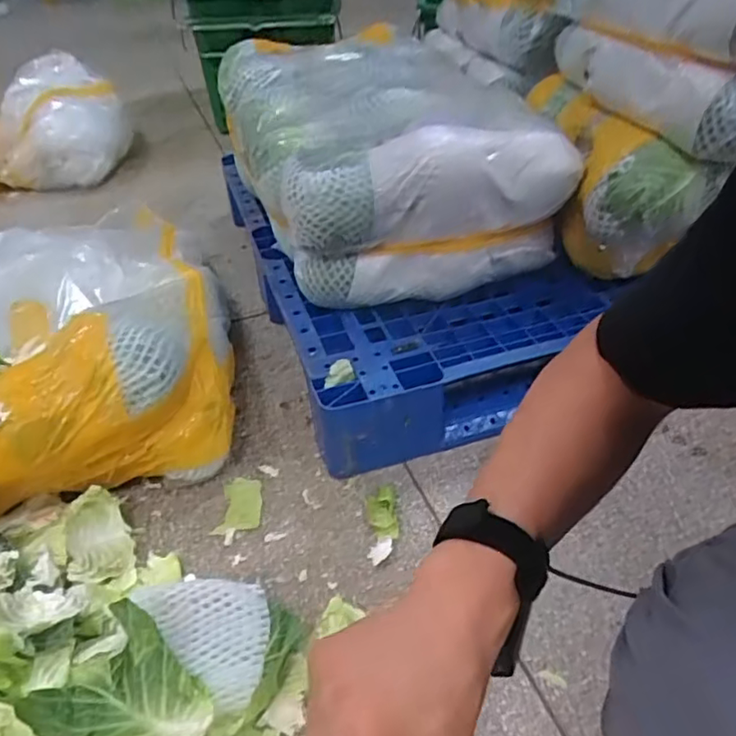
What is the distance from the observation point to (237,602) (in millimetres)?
701

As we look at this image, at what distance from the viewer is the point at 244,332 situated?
3.772ft

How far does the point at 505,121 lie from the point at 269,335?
560 mm

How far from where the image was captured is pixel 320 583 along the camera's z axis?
77.1 centimetres

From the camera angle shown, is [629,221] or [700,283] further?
[629,221]

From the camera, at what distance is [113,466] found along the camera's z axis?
81.1cm

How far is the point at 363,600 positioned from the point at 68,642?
0.334m

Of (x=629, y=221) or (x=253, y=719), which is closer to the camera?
(x=253, y=719)

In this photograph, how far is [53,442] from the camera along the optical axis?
0.722 metres

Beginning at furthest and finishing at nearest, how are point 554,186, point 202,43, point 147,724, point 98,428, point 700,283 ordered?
1. point 202,43
2. point 554,186
3. point 98,428
4. point 147,724
5. point 700,283

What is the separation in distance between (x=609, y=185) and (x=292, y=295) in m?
0.497

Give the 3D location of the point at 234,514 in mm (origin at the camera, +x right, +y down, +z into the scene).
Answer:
(-187, 205, 848)

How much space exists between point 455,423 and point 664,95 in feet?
1.661

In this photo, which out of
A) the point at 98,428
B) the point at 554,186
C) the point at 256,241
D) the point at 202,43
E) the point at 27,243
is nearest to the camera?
the point at 98,428

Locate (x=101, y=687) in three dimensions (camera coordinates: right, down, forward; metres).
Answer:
(-0.275, 0.330, 0.626)

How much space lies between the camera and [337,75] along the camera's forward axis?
870 millimetres

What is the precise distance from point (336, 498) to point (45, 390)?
40.2 cm

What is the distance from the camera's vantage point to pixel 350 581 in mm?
771

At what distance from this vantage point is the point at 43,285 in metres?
0.913

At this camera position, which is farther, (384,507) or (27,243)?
(27,243)

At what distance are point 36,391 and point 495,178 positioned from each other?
62.5 cm

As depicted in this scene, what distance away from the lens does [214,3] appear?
1.082m

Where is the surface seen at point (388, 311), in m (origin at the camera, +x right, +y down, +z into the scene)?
(0.031, -0.087, 0.938)
